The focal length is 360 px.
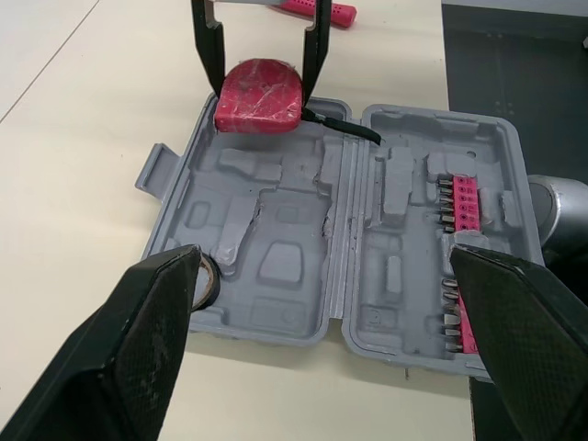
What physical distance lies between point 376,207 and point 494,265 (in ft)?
0.551

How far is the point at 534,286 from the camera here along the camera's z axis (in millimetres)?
69

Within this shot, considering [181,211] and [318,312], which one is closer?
[318,312]

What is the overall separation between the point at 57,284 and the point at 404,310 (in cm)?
22.7

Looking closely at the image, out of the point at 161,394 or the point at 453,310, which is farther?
the point at 453,310

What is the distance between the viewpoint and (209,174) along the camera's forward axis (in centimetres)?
26.9

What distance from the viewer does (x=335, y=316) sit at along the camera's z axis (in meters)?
0.206

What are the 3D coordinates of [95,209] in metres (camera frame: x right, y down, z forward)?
(-0.151, -0.009, 0.271)

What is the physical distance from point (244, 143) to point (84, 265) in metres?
0.144

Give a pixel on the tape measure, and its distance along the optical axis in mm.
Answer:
(259, 96), 244 mm

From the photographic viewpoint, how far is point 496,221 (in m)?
0.241

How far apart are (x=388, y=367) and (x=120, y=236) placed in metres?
0.199

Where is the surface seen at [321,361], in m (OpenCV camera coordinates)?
(0.014, 0.080, 0.209)

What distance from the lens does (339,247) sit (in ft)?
0.751

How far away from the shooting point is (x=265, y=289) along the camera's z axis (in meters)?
0.225

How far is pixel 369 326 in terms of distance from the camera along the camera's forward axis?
8.26 inches

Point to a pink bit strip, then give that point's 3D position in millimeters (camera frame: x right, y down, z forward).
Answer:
(466,204), at (113, -12, 241)

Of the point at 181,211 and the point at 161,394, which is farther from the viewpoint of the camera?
the point at 181,211

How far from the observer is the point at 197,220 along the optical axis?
25.0cm
